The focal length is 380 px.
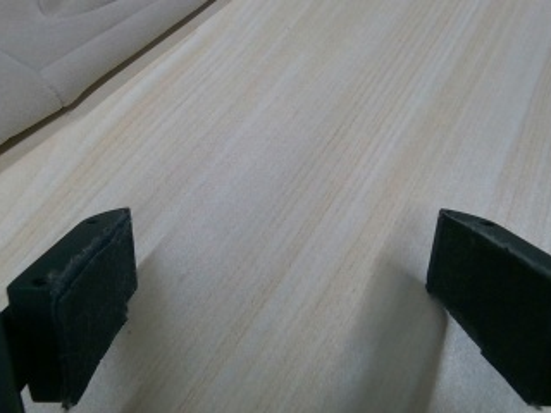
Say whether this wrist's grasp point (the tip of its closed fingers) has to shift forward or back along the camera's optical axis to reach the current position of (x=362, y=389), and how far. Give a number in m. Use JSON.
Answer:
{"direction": "back", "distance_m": 0.019}

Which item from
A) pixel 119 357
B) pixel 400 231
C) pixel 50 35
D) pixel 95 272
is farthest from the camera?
pixel 50 35

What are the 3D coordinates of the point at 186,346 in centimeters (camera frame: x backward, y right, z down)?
(-9.6, -2.3, 3.7)

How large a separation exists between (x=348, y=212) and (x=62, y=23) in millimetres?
140

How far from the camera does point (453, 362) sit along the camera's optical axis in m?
0.10

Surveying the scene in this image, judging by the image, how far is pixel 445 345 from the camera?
10.2cm

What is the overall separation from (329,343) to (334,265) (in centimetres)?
2.2

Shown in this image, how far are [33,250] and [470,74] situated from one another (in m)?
0.17

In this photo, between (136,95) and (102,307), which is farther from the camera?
(136,95)

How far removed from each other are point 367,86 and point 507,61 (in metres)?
0.06

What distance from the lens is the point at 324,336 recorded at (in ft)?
0.33

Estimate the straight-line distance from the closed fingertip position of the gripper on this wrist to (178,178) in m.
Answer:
0.04

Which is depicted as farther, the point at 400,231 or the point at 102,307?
the point at 400,231

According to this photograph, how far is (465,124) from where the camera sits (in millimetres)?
138

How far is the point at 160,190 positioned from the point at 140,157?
0.01 m

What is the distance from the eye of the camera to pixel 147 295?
10.2 cm

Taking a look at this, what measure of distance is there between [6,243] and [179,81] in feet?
0.26

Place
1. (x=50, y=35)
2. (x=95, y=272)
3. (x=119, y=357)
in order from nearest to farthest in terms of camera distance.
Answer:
(x=95, y=272), (x=119, y=357), (x=50, y=35)

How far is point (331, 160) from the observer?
0.416 feet

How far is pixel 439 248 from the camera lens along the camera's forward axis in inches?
3.53

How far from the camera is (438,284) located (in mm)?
94

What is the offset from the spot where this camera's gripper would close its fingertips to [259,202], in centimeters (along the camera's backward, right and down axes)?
(-0.4, -0.7, -0.9)

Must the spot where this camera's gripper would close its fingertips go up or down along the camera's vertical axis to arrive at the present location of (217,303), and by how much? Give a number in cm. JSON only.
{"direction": "down", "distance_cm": 1.9}

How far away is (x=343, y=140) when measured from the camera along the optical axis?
13.1 cm

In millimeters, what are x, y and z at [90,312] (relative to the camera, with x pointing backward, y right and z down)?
(-68, -35, 20)

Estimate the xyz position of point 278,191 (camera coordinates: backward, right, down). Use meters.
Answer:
(-0.120, 0.001, -0.005)

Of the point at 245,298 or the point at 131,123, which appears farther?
the point at 131,123
